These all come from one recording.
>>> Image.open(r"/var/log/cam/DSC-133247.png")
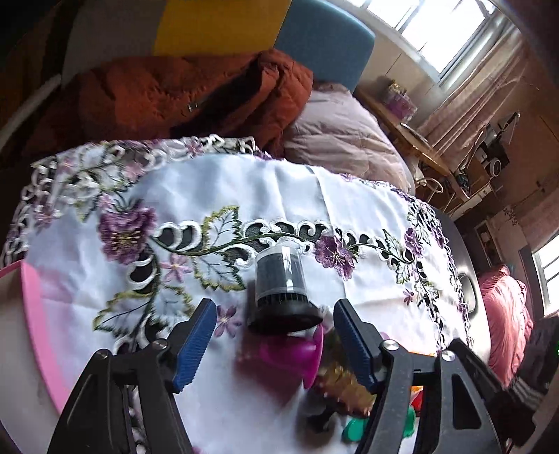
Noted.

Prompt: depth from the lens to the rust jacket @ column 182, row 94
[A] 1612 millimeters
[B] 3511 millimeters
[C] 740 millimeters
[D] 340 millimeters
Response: D

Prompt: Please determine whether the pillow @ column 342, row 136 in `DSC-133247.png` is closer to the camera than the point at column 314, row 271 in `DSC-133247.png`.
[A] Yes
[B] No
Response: B

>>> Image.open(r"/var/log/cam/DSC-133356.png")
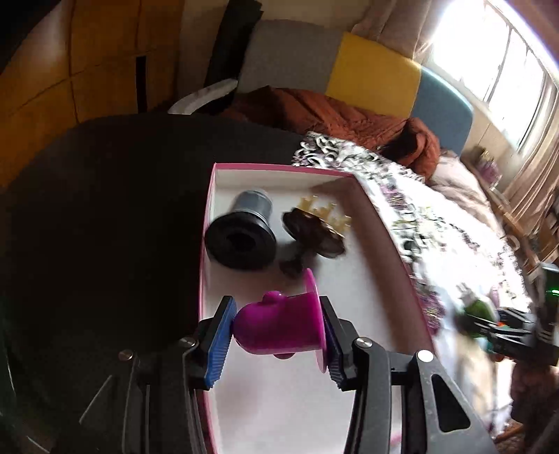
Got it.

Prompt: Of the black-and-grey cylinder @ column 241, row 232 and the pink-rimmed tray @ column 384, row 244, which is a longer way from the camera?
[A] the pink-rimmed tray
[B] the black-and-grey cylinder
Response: A

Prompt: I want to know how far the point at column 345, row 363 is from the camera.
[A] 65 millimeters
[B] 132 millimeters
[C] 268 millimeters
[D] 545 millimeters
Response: A

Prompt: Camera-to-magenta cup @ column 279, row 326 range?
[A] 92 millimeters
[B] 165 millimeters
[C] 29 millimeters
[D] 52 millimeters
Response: A

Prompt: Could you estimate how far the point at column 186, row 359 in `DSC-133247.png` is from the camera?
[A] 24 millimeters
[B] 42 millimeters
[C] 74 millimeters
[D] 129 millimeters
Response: C

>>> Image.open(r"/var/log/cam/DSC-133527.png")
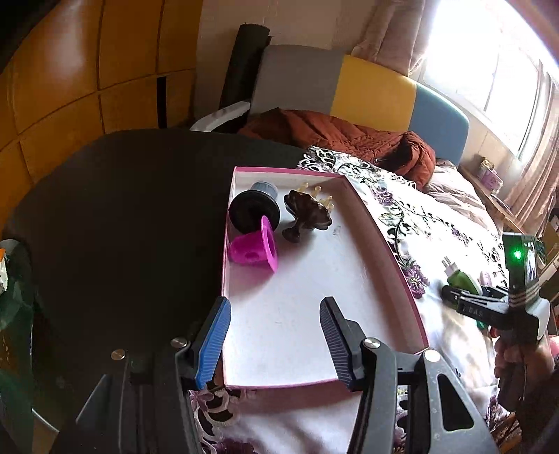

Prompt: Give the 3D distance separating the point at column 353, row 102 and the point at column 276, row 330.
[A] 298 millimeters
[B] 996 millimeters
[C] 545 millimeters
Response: B

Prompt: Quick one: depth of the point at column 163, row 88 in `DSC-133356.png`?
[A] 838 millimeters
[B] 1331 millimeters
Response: A

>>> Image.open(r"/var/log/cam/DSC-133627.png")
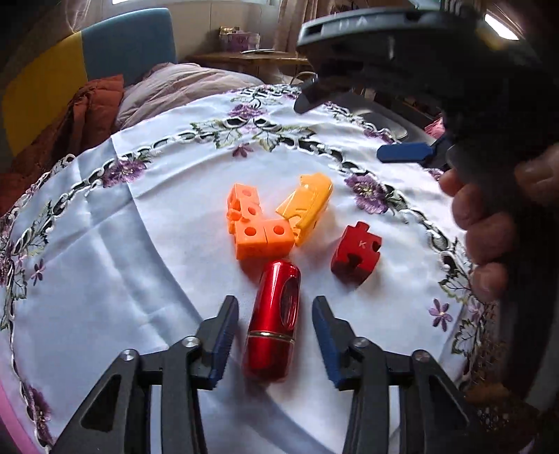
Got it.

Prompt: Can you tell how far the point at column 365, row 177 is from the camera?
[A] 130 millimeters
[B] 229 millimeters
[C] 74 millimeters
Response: B

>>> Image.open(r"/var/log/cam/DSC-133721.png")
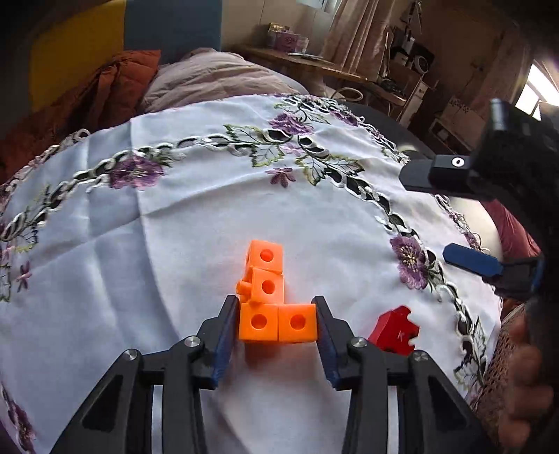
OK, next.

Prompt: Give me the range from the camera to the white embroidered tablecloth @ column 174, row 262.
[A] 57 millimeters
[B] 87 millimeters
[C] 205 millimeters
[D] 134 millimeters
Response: D

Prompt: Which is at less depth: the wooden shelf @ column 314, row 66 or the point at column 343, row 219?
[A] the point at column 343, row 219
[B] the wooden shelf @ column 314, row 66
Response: A

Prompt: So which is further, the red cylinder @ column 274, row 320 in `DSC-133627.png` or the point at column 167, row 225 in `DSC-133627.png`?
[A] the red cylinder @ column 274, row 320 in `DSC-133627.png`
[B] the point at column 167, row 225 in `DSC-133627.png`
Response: B

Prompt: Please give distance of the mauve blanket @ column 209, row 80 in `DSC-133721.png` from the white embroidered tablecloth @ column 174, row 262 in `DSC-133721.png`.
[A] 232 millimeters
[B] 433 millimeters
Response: B

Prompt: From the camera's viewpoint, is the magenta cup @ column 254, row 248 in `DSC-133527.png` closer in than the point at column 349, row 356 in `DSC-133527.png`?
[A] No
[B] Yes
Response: A

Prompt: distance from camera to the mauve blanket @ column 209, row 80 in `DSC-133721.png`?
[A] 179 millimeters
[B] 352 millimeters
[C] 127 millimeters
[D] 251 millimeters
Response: B

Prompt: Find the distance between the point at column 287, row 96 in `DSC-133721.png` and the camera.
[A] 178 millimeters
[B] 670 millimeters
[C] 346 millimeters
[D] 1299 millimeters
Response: C

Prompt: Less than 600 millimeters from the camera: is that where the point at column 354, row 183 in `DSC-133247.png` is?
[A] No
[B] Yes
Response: B

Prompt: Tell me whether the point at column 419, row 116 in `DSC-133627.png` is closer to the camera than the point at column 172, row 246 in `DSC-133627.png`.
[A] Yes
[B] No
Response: B

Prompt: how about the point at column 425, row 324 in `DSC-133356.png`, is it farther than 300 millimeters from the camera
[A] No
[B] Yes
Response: A

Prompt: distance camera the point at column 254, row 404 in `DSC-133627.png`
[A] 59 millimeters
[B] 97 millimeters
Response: B

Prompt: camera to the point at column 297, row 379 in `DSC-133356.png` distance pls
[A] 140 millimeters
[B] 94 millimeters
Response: A

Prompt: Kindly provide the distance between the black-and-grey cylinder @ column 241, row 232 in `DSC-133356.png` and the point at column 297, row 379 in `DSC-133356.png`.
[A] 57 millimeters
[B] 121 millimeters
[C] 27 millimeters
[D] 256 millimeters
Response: B

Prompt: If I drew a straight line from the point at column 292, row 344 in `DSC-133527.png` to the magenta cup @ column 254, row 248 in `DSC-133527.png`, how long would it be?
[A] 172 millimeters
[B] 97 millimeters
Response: B

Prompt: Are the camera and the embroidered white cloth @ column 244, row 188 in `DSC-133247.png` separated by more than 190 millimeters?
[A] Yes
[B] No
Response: A

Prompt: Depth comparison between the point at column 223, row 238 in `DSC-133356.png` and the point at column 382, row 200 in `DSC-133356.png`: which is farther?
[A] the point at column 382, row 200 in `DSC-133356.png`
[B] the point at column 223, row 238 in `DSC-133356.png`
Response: A

